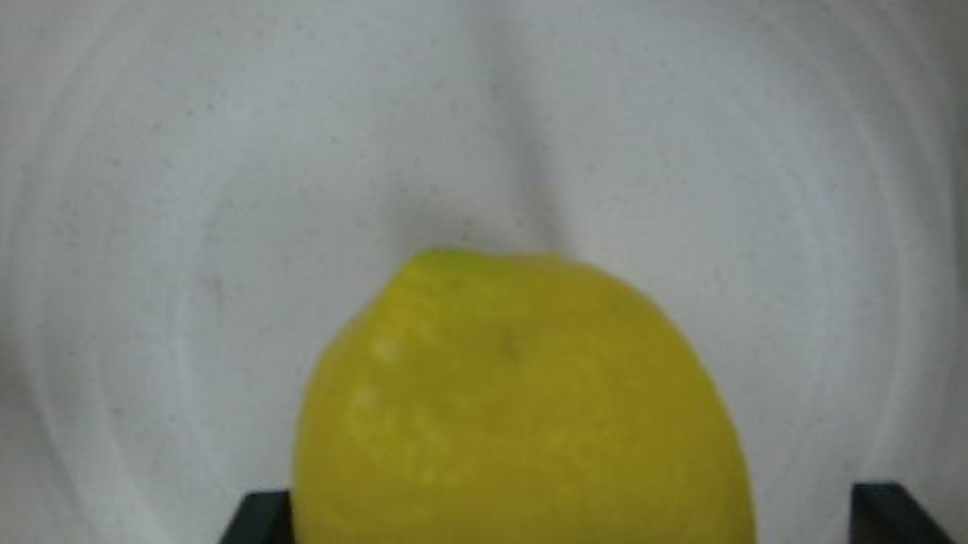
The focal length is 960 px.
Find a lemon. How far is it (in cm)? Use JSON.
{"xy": [522, 487], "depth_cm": 12.8}
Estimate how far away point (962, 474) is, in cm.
17.0
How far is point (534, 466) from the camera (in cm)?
12.9
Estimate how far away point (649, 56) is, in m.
0.162
